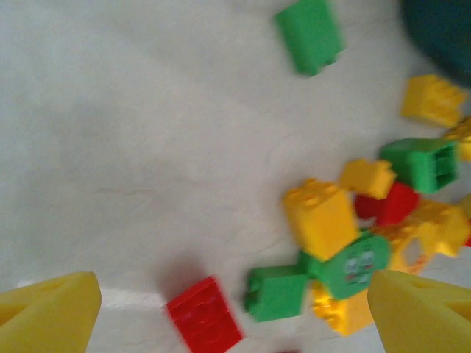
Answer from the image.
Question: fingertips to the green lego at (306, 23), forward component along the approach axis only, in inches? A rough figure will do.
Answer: I'd say 5 in.

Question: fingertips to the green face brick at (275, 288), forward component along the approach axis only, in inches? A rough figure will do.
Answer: I'd say 3 in.

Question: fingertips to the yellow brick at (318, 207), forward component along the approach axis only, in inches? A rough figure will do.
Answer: I'd say 3 in.

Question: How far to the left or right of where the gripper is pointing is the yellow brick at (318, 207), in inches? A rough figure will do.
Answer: From here, 2 in right.

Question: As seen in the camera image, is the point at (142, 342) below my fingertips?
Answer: Yes.

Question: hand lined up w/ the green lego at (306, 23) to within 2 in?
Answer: no

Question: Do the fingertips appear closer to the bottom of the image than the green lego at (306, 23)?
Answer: Yes.

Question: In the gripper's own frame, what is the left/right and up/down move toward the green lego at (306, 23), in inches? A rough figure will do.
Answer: You'd move 2 in right and 3 in up.

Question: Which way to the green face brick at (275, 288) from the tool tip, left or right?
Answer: Looks like right.

